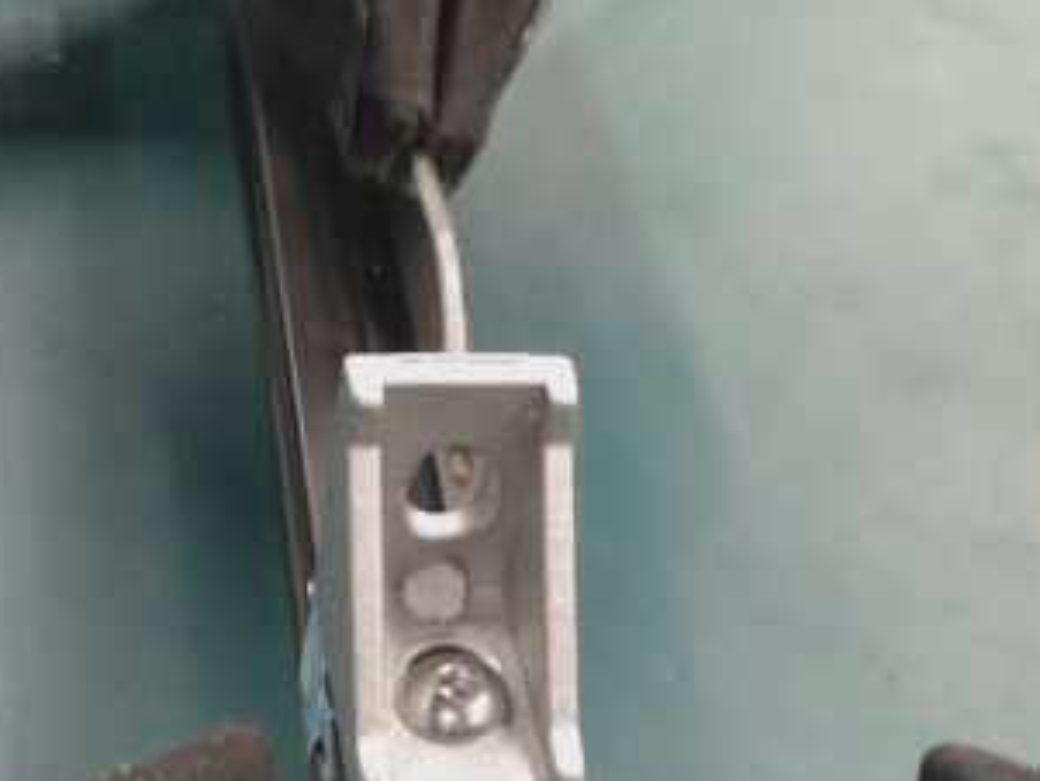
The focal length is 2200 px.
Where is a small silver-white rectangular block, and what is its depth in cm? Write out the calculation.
Position in the image: (450, 520)
Edges: (319, 592), (575, 587)
Size in pixels = √((575 − 319)² + (592 − 587)²) = 256 px
Real size ≈ 2.2 cm
Distance from the camera = focal length × real size ÷ size in pixels = 2200 × 2.2 ÷ 256 = 18.9 cm
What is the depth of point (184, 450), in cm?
26.0
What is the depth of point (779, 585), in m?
0.261
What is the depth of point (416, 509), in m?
0.186
